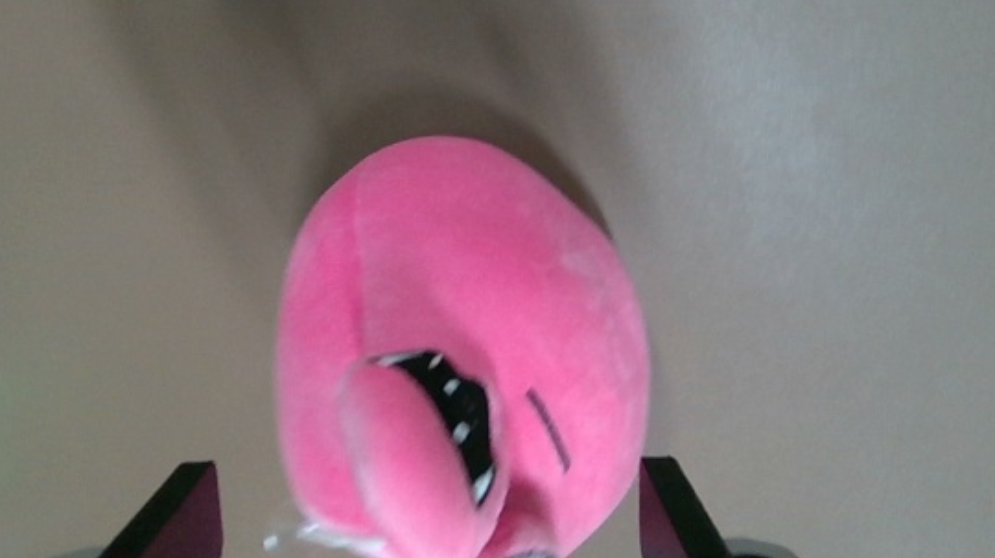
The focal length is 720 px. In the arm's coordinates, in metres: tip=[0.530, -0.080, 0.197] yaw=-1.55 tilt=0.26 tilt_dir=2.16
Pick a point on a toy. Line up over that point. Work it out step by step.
Toy: at (463, 356)
Where the gripper would land: (489, 343)
Error right in the picture ≈ -0.007 m
Error up in the picture ≈ -0.002 m
Picture right, in the arm's axes = (cos(yaw), sin(yaw)) = (cos(-1.55), sin(-1.55)) = (0.021, -1.000)
Picture up, in the arm's axes = (-sin(yaw), cos(yaw)) = (1.000, 0.021)
Move = error right · picture right + error up · picture up = -0.007 · (0.021, -1.000) + (-0.002) · (1.000, 0.021) = (-0.002, 0.007) m
Target = tip + move = (0.530, -0.080) + (-0.002, 0.007) = (0.528, -0.073) m
Distance to move = √((-0.002)² + 0.007²) = 0.007 m
Lined up before the move (within 0.02 m)? 0.007 < 0.02, so yes
